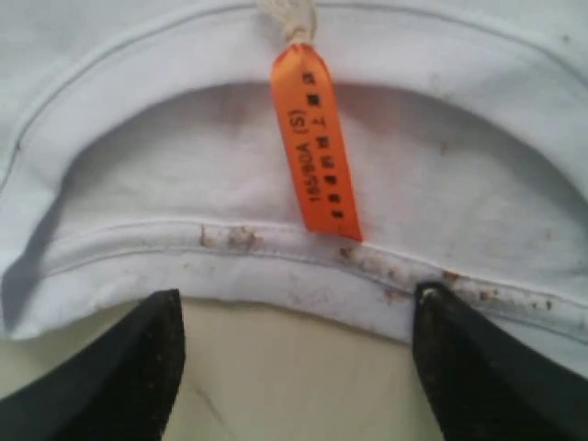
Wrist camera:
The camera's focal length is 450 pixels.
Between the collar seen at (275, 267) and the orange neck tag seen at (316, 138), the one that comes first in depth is the orange neck tag.
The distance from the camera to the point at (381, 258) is 12.0 cm.
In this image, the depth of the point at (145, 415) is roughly 9.3 cm.
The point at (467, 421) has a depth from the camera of 9.0 cm.
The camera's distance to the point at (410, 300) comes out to 12.4 cm.
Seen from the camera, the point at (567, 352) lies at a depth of 11.6 cm.
